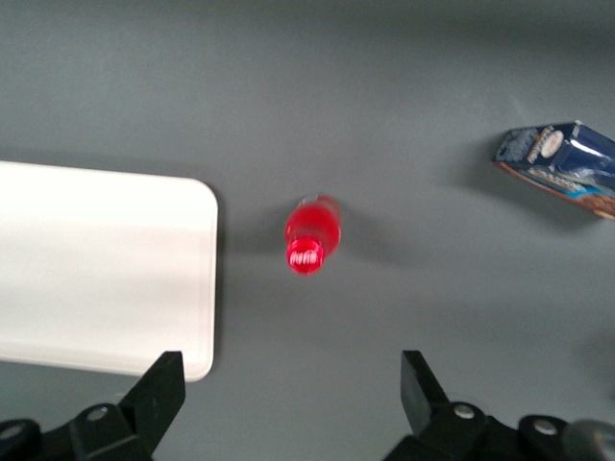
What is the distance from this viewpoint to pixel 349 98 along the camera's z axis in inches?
16.76

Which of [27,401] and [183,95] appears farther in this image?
[27,401]

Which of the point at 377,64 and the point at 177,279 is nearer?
the point at 377,64

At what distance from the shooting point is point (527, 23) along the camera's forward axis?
40.2 centimetres

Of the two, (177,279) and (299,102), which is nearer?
(299,102)

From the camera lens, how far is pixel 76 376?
514 mm

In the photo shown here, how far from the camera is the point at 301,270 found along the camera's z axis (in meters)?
0.275

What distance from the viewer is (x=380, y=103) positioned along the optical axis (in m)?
0.425

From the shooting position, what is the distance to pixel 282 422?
514 millimetres

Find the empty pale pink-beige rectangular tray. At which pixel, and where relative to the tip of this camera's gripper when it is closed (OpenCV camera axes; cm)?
[97, 270], offset (-26.9, -0.2, 32.4)

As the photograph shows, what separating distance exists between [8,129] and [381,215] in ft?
1.538

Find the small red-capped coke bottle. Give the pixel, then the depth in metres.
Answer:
(309, 233), 0.288 metres

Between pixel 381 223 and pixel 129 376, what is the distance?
1.319 ft

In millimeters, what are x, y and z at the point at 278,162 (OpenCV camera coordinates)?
(-40, -82, 444)

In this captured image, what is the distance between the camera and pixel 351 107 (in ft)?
1.403

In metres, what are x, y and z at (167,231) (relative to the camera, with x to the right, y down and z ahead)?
(-0.181, 0.001, 0.464)

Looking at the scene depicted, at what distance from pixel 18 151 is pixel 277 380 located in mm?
441

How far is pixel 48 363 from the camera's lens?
0.504m

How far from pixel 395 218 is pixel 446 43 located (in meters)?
0.204
